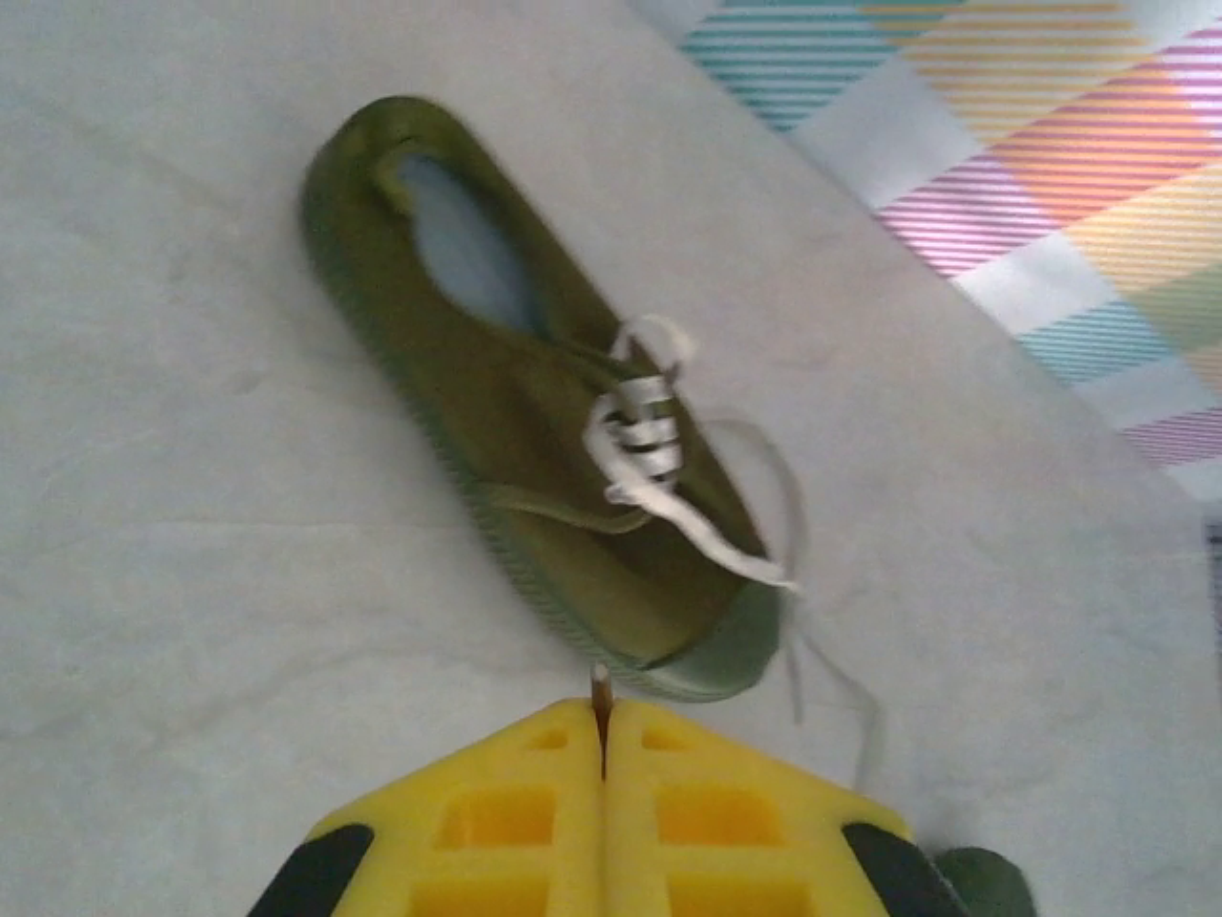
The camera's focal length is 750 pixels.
Judging by the image, how wide do you think the green shoe near (604, 505) is? Report lengths in centimetres. Answer in a sentence.
It measures about 8.1 cm.
If you measured the green shoe near (604, 505) with a tape, what would you get along its longest side? Report lengths in centimetres. Answer in a sentence.
My estimate is 24.9 cm.
